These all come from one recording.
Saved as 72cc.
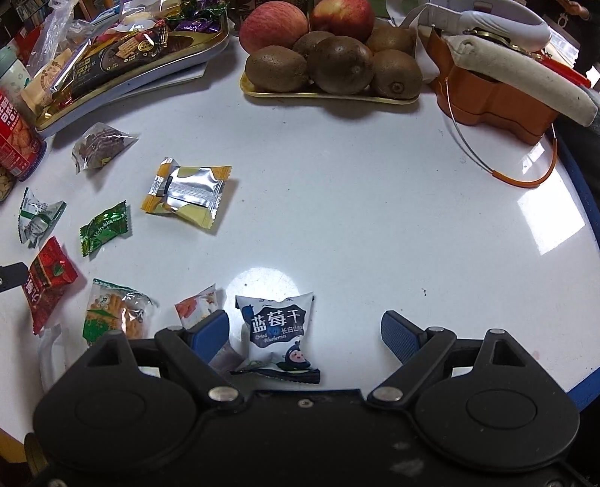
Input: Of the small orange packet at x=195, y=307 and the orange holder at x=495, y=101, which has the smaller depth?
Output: the small orange packet
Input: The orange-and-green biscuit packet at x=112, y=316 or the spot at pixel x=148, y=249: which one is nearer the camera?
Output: the orange-and-green biscuit packet at x=112, y=316
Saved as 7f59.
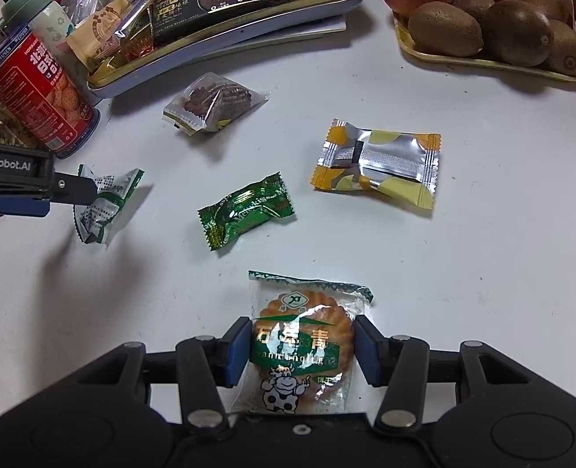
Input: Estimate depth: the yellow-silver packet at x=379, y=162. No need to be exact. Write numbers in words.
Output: nineteen centimetres
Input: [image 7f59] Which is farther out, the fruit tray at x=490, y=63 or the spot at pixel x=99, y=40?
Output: the spot at pixel x=99, y=40
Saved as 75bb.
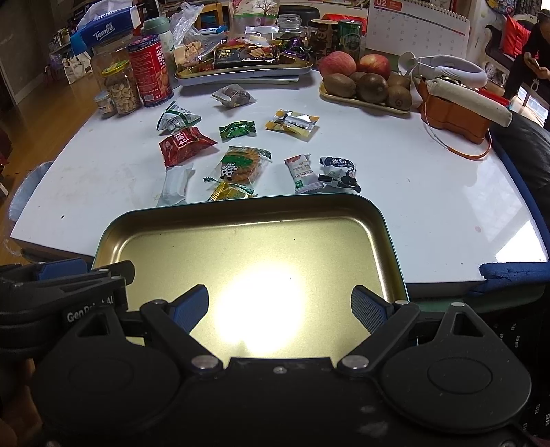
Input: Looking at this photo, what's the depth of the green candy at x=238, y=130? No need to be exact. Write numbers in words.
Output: thirty-nine centimetres
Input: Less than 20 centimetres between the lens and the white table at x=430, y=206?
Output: no
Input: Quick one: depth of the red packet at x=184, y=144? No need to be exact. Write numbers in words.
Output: thirty-four centimetres
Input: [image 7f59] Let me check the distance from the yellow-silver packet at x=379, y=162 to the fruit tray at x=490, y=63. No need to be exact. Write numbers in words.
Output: sixteen centimetres
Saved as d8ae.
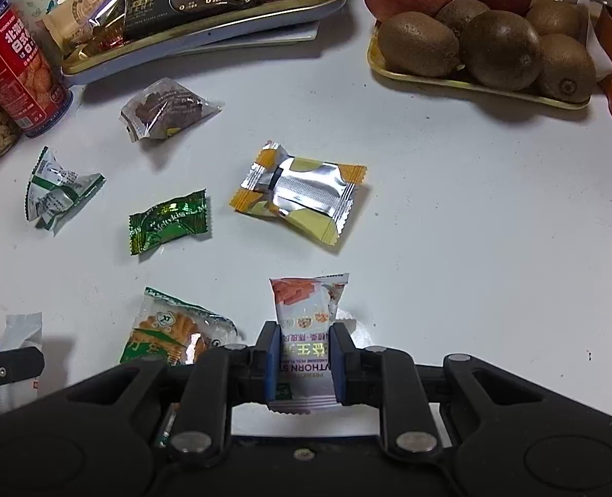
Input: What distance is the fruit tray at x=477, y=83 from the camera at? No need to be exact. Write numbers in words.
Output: twenty-five centimetres
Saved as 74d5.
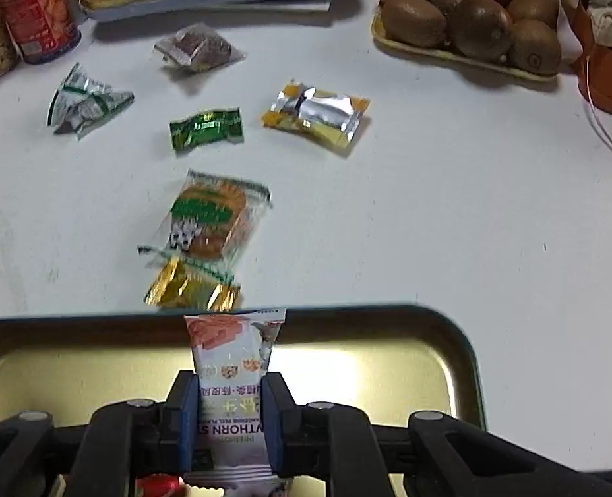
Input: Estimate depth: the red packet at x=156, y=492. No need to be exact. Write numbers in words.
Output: twenty-two centimetres
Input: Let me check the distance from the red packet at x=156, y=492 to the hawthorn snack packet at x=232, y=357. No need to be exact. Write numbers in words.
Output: thirteen centimetres
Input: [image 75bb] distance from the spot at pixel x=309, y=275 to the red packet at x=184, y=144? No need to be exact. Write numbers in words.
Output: twenty-five centimetres
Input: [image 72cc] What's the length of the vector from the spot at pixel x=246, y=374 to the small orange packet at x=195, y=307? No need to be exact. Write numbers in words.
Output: six centimetres
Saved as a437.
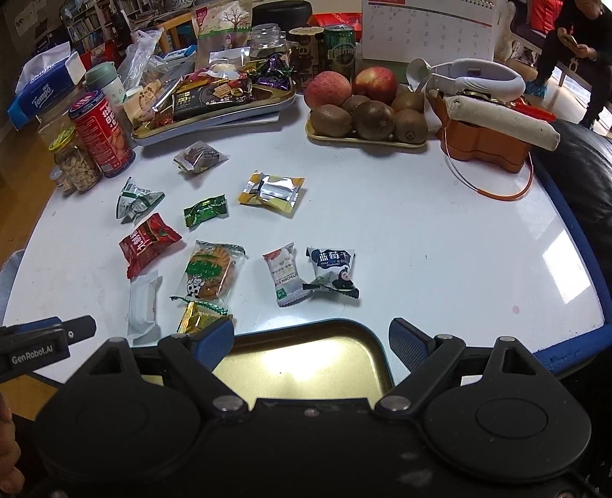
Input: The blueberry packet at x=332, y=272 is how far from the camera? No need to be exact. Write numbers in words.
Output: twenty-seven centimetres
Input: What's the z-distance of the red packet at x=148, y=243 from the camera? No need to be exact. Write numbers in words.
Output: thirty centimetres
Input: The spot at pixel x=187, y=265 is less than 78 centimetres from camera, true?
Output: yes
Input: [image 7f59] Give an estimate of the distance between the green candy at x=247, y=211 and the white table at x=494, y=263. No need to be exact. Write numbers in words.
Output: fifteen centimetres
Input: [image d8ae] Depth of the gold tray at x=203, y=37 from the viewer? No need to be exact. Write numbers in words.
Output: thirty centimetres
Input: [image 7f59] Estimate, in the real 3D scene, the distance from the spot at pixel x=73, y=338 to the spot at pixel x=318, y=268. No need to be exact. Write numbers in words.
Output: twenty centimetres
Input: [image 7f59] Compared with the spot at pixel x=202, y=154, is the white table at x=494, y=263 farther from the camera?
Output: no
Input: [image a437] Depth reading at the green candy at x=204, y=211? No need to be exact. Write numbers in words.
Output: thirty-four centimetres
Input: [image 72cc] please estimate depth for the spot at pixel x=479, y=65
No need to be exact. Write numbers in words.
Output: eighteen centimetres
